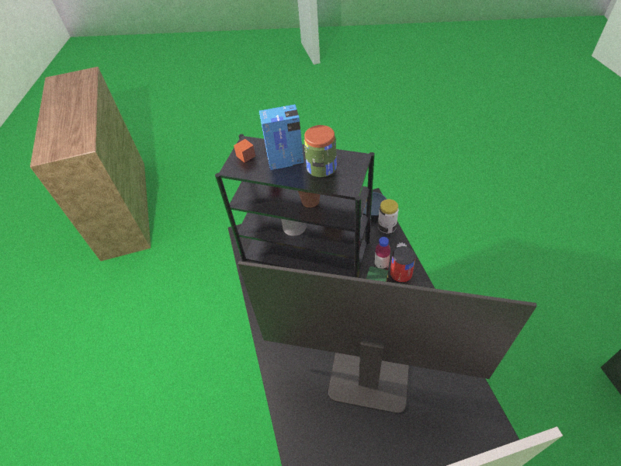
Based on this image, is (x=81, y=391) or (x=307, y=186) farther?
(x=81, y=391)

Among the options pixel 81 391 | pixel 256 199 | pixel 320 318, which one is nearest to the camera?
pixel 320 318

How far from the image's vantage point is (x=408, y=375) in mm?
1293

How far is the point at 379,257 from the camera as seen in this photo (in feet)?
4.780

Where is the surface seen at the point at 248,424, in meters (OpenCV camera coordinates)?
(-0.294, 0.910, 2.115)

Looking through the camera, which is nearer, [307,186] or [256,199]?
[307,186]

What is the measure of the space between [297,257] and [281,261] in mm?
59

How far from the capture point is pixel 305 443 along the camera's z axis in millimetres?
1196

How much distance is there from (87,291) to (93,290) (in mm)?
37

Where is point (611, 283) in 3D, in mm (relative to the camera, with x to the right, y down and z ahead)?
(1664, 277, 2460)

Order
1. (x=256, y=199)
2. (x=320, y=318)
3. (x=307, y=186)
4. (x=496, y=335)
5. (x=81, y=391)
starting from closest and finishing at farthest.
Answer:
(x=496, y=335)
(x=320, y=318)
(x=307, y=186)
(x=256, y=199)
(x=81, y=391)

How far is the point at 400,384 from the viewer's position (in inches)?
49.96

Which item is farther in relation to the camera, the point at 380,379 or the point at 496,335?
the point at 380,379

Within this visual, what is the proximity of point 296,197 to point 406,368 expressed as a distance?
0.606 metres

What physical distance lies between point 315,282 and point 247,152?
0.516 metres

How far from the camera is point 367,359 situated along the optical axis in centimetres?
112.6

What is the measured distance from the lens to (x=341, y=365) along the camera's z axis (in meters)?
1.315

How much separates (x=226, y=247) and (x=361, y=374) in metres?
1.750

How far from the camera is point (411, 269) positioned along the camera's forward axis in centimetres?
144.4

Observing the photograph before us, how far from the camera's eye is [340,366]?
4.306 feet

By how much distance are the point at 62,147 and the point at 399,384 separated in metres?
1.997

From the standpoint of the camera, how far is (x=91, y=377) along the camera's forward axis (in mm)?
2318

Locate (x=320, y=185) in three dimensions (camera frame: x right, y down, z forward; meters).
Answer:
(0.029, -0.131, 1.218)
